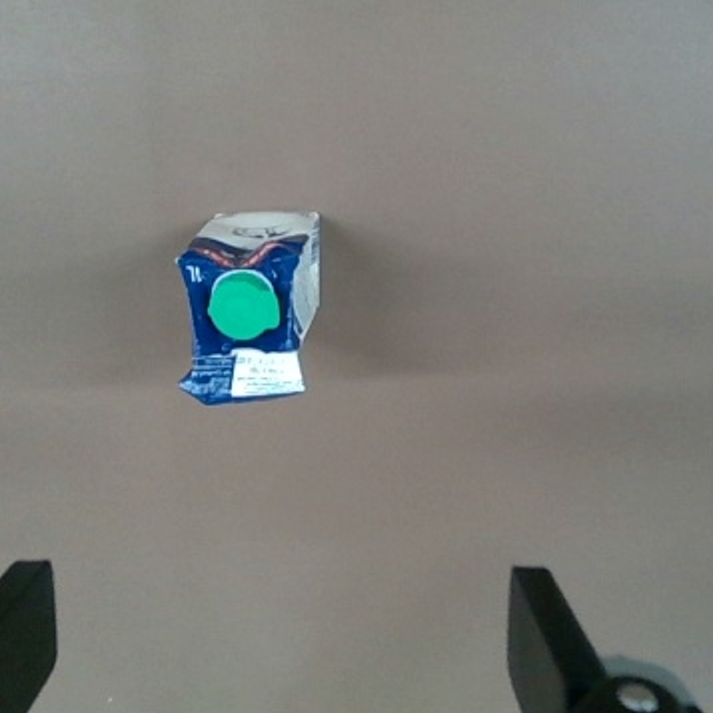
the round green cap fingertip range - 21.9 centimetres.
